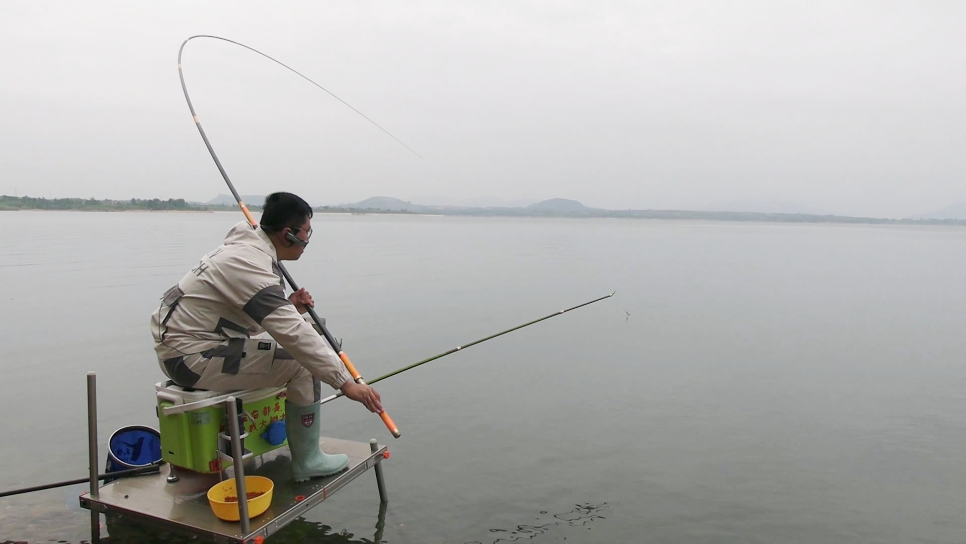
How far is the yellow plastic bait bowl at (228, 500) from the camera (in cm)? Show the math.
Edges: (207, 499), (273, 488)
Real size ≈ 34.6 cm
Size in the image = √((273 − 207)² + (499 − 488)²) = 67 px
Focal length ≈ 700 px
Distance from the camera = focal length × real size ÷ size in the image = 700 × 34.6 ÷ 67 = 361.5 cm
